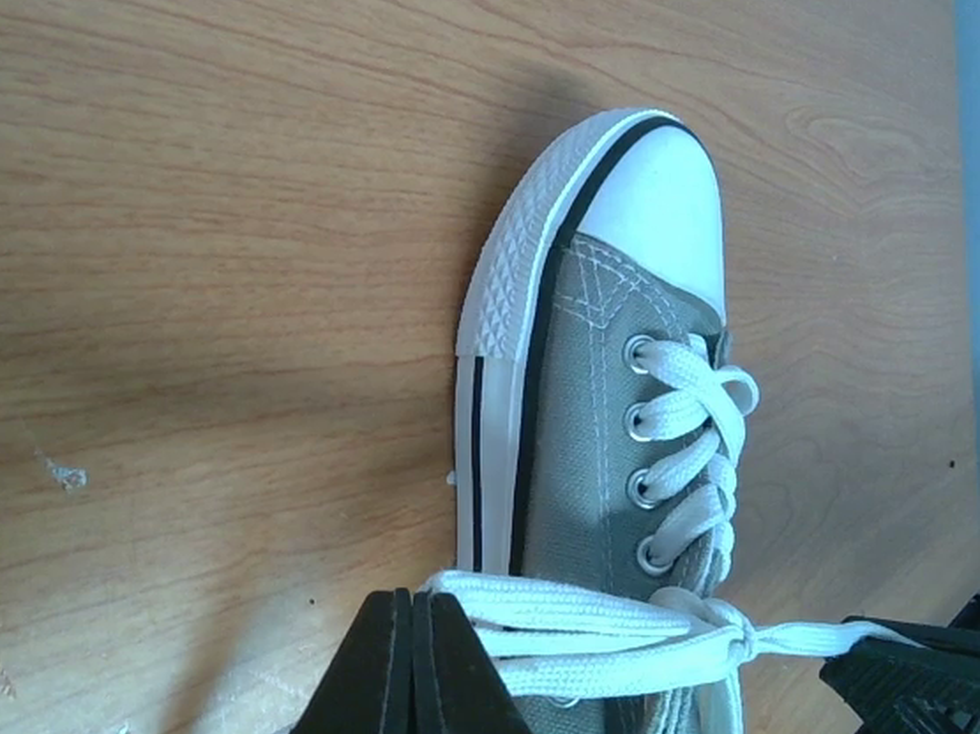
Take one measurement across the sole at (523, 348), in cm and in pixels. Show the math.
Physical size ≈ 11.9 cm
Edges: (457, 533), (609, 111)
Size in the image = √((609 - 457)² + (533 - 111)²) = 449 px
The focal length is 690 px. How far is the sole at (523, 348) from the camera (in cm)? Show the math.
Distance = focal length · physical size / size in the image = 690 · 11.9 / 449 = 18.3 cm
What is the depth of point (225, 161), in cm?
14.5
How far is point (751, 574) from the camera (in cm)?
29.1
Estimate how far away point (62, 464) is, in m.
0.12
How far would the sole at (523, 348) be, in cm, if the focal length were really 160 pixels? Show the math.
Distance = focal length · physical size / size in the image = 160 · 11.9 / 449 = 4.2 cm
